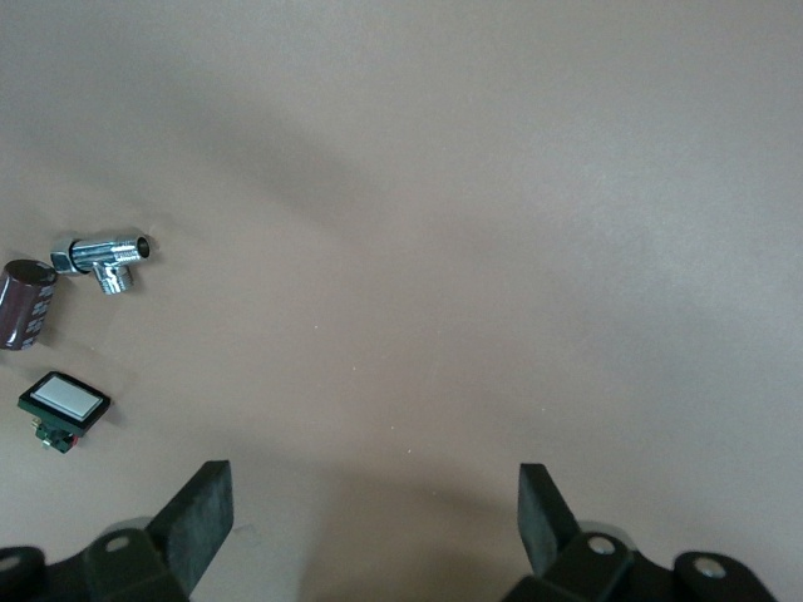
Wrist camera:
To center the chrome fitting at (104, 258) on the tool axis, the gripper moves 18.9 centimetres to the left and 8.0 centimetres up.
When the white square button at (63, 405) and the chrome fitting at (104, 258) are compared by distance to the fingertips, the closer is the chrome fitting.
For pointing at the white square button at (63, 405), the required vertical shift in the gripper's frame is down.
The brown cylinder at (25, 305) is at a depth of 32.9 centimetres.
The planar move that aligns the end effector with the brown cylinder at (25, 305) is 25.0 centimetres to the left and 4.8 centimetres up.
